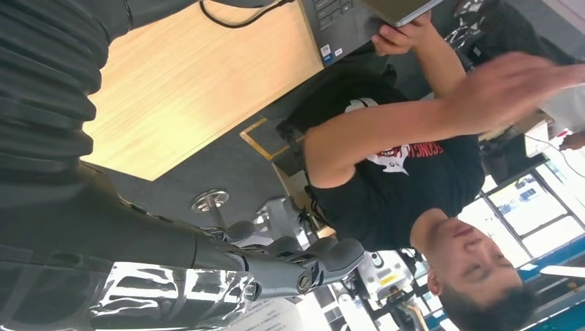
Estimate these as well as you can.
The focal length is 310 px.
**Question:** The spot at (x=411, y=173) is it farther from camera than the spot at (x=323, y=101)? Return a boolean.
**Answer:** False

**Question:** Estimate the distance between the camera and the spot at (x=427, y=176). Answer in cm.
**Answer:** Estimated at 70.4 centimetres.

**Question:** Which is the closer of the two, the spot at (x=120, y=43) or the spot at (x=424, y=185)?
**Answer:** The spot at (x=120, y=43), it seems.

**Question:** Estimate the distance between the camera and the spot at (x=392, y=203). Answer in cm.
**Answer:** About 69.3 centimetres.

**Question:** Depth of the spot at (x=330, y=94) from the viewer? Answer in cm.
**Answer:** 92.6 centimetres.

**Question:** Roughly how far is the spot at (x=330, y=94) from the spot at (x=323, y=101) in the actual scene? Answer in cm.
**Answer:** They're about 2.9 centimetres apart.

